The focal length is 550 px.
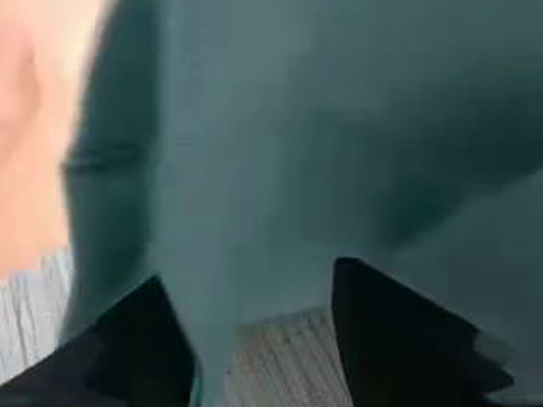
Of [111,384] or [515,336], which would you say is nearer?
[111,384]

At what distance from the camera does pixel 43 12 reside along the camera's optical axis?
1.107 feet

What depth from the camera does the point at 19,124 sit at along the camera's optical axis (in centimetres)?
29.1

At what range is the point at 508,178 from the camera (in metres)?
0.185

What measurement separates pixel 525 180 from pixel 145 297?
0.479 feet

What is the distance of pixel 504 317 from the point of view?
168 mm

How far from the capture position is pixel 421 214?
0.597ft

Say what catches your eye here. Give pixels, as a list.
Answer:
- napkin [195, 280]

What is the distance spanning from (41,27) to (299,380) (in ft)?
0.891

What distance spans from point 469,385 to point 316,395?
0.397 ft

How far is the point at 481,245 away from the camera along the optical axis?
18.0 centimetres

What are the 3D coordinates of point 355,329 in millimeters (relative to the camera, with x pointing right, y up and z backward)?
(14, -21, -92)

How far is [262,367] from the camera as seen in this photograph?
0.182 meters

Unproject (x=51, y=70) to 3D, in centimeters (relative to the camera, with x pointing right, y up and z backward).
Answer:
(-12.6, 7.7, -30.6)

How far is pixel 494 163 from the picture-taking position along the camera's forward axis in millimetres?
180

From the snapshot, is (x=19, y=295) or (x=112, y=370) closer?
(x=112, y=370)

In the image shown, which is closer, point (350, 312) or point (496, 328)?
point (350, 312)

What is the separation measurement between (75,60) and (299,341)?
0.212 m
